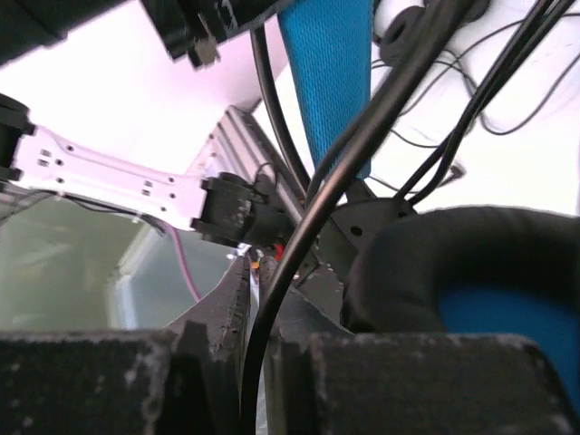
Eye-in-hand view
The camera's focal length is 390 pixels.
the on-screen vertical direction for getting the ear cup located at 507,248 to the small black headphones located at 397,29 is up
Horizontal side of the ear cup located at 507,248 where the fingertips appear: left
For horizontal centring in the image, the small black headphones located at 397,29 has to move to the left.
